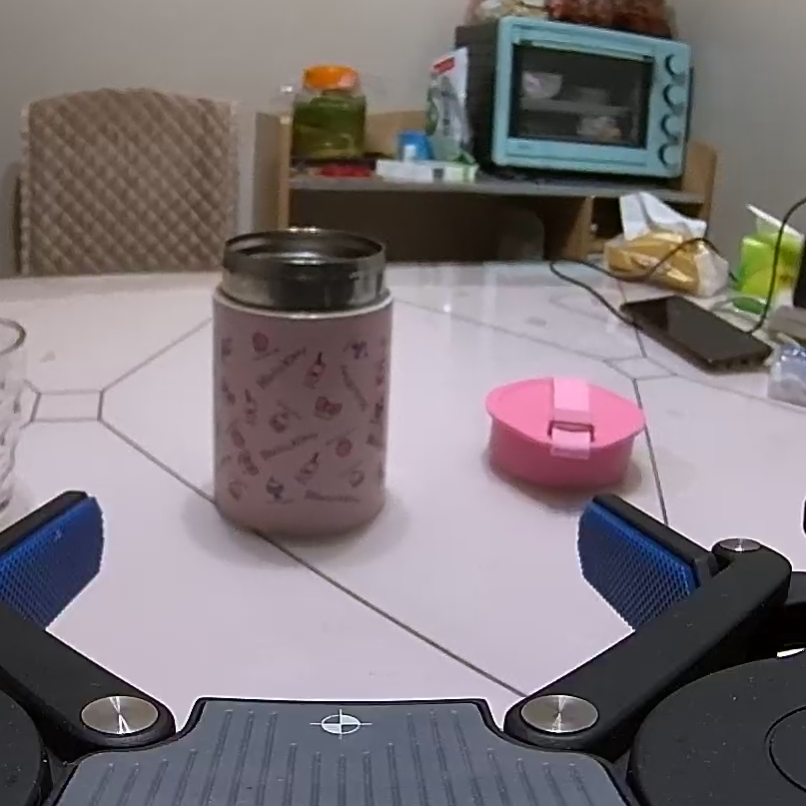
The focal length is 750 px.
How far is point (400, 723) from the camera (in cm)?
6.1
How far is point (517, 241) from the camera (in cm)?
143.6
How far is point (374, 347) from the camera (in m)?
0.319
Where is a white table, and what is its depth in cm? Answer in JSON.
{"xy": [717, 458], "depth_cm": 40.9}
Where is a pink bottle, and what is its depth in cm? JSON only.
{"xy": [303, 384], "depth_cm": 30.8}
